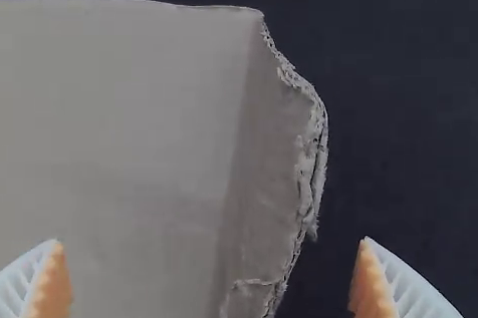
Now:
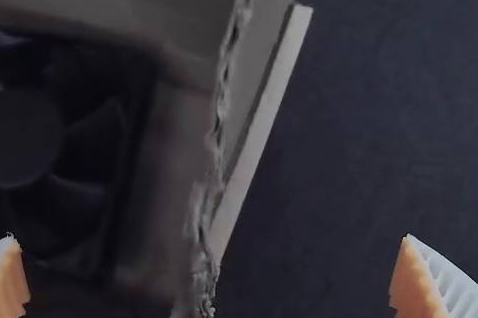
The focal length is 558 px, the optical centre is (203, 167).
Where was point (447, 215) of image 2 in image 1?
out of view
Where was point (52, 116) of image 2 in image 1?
out of view
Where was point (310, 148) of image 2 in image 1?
out of view
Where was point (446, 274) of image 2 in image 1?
on the gripper
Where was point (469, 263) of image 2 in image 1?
out of view
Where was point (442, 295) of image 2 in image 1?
on the gripper
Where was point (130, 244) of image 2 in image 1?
out of view
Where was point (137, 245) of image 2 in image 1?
out of view
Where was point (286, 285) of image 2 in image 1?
out of view
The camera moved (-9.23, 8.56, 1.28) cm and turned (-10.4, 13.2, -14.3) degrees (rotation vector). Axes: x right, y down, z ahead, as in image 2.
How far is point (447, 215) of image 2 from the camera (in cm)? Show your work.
Same point in image 1: out of view, so can't triangulate
Estimated depth ≈ 24.1 cm
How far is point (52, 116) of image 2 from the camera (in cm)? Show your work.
Same point in image 1: out of view, so can't triangulate
Estimated depth ≈ 21.4 cm
